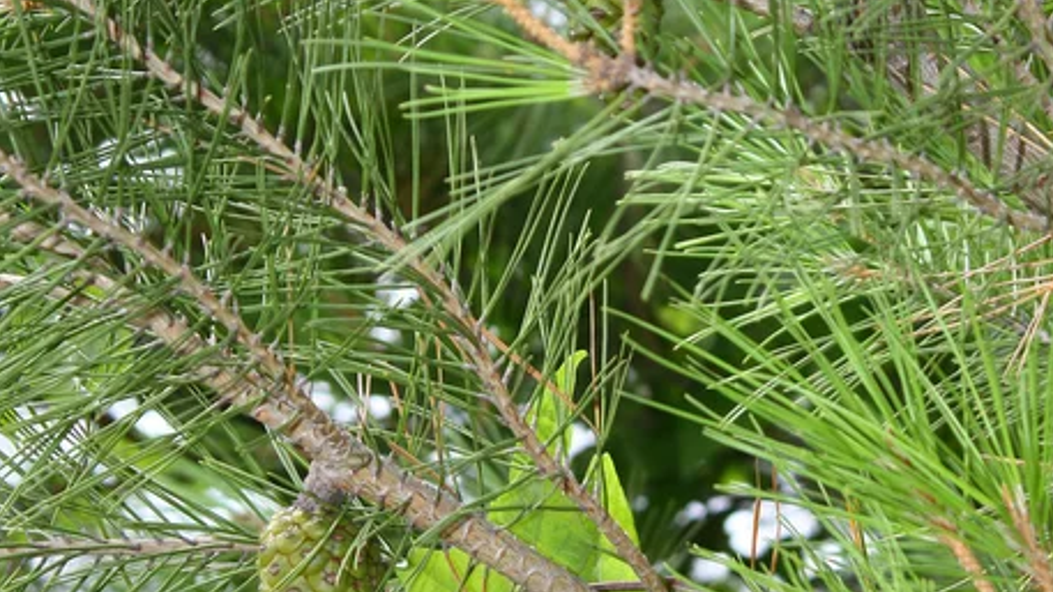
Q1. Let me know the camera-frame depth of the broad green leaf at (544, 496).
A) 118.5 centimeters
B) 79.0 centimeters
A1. B) 79.0 centimeters

